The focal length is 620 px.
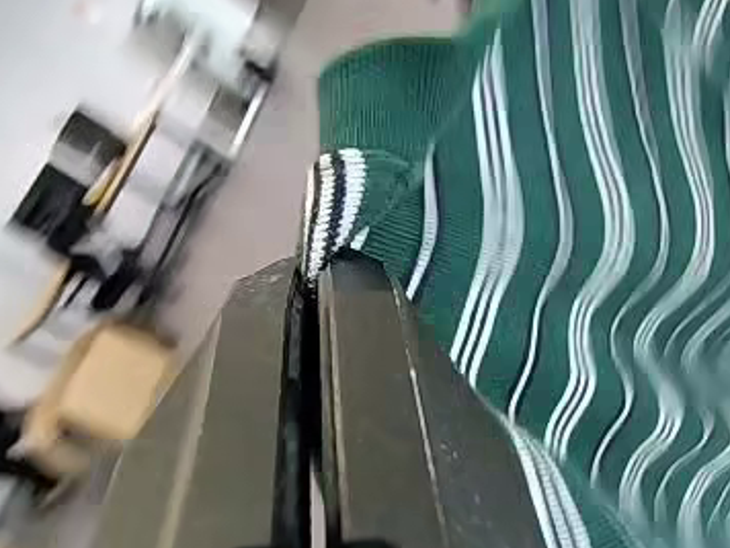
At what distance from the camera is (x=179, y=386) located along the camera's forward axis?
0.067 metres

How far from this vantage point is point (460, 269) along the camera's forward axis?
13.3 centimetres

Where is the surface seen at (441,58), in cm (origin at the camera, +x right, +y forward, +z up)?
(1.5, 12.2, 4.2)

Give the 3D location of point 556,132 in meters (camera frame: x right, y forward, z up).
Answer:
(0.046, 0.158, 0.035)

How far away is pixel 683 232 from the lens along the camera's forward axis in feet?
0.666

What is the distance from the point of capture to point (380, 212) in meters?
0.095

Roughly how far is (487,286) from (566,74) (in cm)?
6.1

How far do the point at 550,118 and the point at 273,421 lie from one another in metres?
0.120

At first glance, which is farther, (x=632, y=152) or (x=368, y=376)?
(x=632, y=152)

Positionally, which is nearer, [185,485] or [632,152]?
[185,485]

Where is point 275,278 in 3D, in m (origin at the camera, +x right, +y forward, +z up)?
(-0.012, 0.083, -0.001)

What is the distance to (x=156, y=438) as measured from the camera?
0.203 feet

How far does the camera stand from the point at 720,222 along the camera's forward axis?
214 mm

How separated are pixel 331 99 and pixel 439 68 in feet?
0.078

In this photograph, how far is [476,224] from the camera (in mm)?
135

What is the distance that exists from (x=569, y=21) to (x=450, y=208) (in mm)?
67

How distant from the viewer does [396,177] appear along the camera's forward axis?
0.097 m

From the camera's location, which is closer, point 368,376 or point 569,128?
point 368,376

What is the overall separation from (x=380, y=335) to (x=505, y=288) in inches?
3.05

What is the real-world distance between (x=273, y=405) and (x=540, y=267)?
0.101 m

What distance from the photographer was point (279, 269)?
8.6 centimetres
